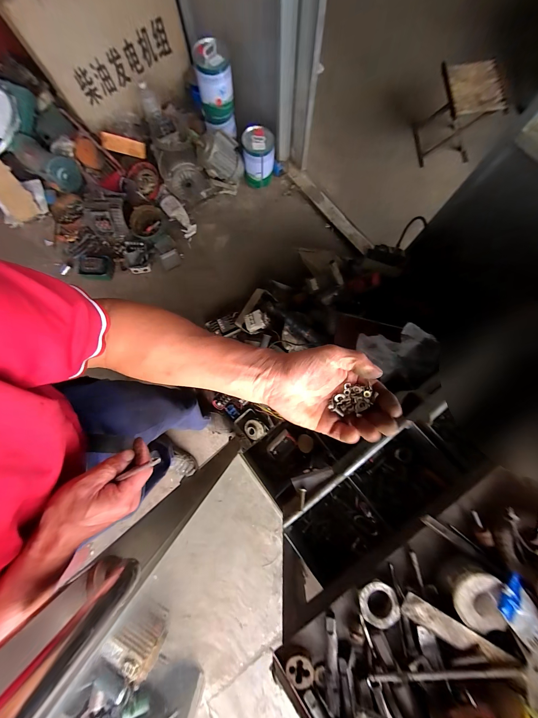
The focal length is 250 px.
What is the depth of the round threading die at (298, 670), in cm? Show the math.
Endpoints: (299, 653), (299, 691)
Actual span ≈ 3.9 cm
Span in pixels = 691 - 653 = 38 px
Depth = focal length * actual span / span in pixels = 250 * 3.9 / 38 = 25.7 cm
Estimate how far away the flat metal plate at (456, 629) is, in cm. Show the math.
Endpoints: (405, 596), (513, 664)
Actual span ≈ 12.6 cm
Span in pixels = sqrt((513 - 405)^2 + (664 - 596)^2) = 128 px
Depth = focal length * actual span / span in pixels = 250 * 12.6 / 128 = 24.6 cm
